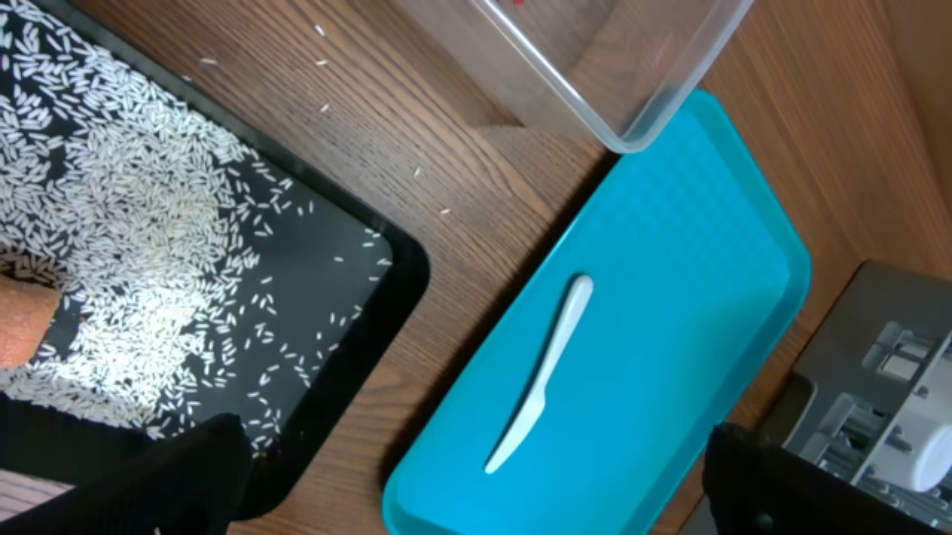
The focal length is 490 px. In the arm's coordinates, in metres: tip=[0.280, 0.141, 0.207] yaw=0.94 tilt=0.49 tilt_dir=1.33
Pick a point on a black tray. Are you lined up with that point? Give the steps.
Black tray: at (61, 448)
Spot straight below the gripper: (312, 236)
Gap right in the image ~ -0.128 m
Gap up in the image ~ -0.091 m
Image right, in the arm's axes = (cos(yaw), sin(yaw)) = (cos(0.94), sin(0.94)) = (0.590, 0.808)
Image up, in the arm's axes = (-sin(yaw), cos(yaw)) = (-0.808, 0.590)
Move = gap right * image right + gap up * image up = -0.128 * (0.590, 0.808) + (-0.091) * (-0.808, 0.590) = (-0.002, -0.157) m
Target = tip + move = (0.280, 0.141) + (-0.002, -0.157) = (0.278, -0.016) m
Length of the move = sqrt((-0.002)**2 + (-0.157)**2) = 0.157 m
Lined up (within 0.02 m)? 0.157 >= 0.02, so no
